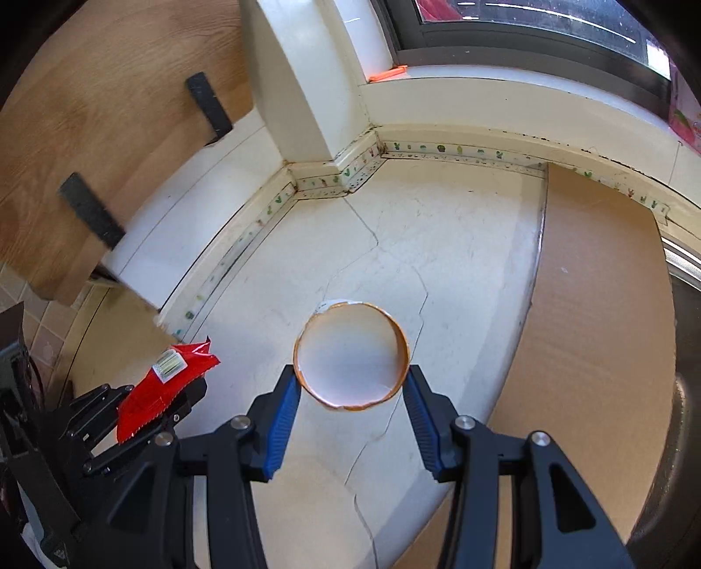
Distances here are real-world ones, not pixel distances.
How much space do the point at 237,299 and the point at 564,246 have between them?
329 mm

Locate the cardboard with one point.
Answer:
(600,306)

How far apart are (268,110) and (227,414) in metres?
0.345

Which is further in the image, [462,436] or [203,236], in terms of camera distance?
[203,236]

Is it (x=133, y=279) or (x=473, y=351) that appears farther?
(x=133, y=279)

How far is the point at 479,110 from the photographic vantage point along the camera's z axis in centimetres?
23.8

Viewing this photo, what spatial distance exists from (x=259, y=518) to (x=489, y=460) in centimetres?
18.5

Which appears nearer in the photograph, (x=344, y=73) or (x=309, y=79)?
(x=309, y=79)

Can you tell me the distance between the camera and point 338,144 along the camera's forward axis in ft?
0.977

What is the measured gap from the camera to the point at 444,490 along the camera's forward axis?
126 millimetres

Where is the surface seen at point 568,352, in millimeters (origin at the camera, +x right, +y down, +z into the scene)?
(148, 35, 136)

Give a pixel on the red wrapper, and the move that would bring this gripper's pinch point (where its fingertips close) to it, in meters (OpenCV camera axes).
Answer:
[164,385], offset (-0.108, 0.012, -0.009)

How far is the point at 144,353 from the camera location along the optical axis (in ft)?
0.955

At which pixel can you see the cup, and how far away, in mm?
(352, 355), 107 mm

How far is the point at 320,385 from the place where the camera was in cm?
10.1

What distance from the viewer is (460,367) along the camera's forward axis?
6.65 inches

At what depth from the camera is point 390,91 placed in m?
0.272

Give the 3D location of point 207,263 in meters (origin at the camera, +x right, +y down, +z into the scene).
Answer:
(-0.170, -0.043, 0.282)

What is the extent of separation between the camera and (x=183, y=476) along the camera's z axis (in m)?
0.056

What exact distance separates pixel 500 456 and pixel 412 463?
10.0 centimetres
